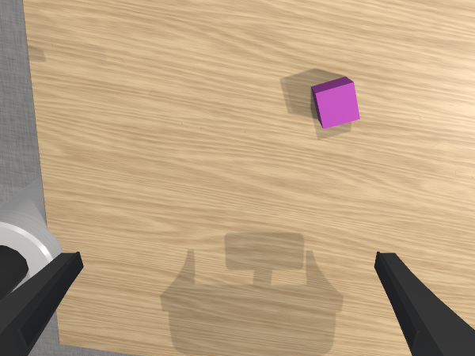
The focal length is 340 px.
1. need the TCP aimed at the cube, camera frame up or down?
Up.
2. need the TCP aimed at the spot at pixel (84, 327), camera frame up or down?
Down.
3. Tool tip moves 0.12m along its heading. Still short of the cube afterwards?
Yes.
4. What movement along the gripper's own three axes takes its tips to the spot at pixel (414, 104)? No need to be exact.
0.13m right, then 0.01m up, then 0.18m forward.
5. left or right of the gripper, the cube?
Right.
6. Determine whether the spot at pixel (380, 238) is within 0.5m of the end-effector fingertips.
Yes.
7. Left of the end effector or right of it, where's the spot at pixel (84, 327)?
Left.
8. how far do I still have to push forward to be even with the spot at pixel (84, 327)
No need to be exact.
Around 0.19m.
